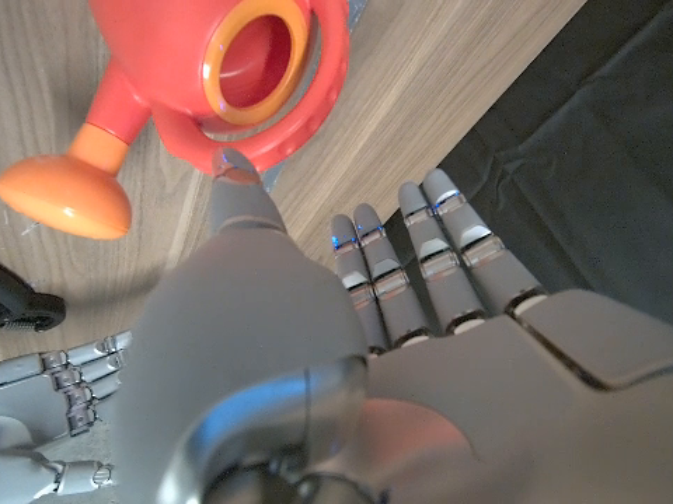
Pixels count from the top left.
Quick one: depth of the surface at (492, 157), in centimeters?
about 43 cm
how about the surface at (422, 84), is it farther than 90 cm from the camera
no
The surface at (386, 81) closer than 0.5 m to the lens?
yes
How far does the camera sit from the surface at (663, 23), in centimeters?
about 28 cm
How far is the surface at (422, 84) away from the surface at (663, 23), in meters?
about 0.24 m
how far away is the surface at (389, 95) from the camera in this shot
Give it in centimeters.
about 35 cm
